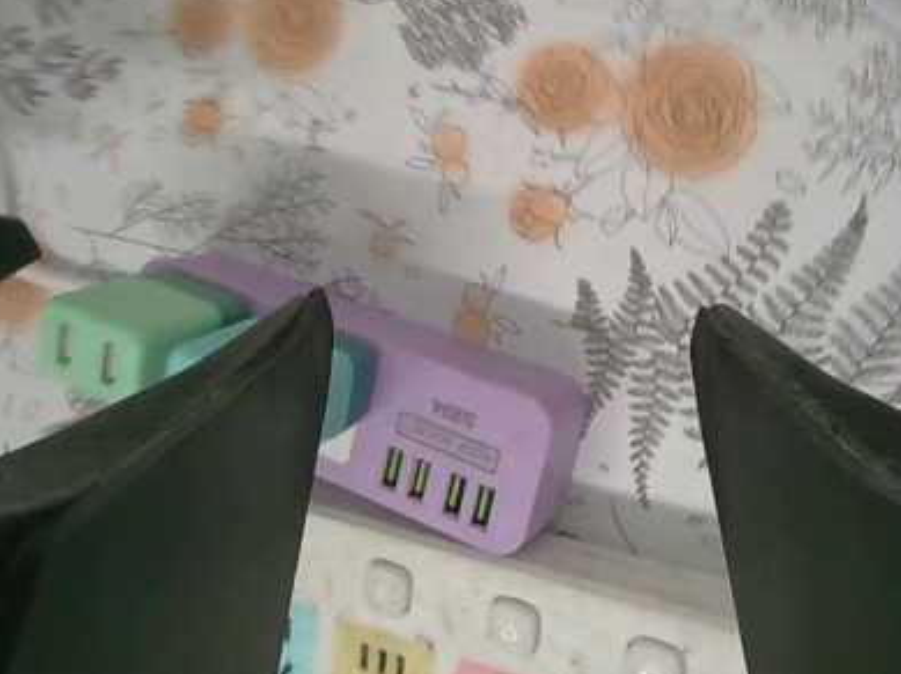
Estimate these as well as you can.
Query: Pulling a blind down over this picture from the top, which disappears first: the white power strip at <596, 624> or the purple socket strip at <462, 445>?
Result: the purple socket strip
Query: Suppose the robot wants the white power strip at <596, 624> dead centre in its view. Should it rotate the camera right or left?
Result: right
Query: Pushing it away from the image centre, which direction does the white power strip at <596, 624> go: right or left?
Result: right
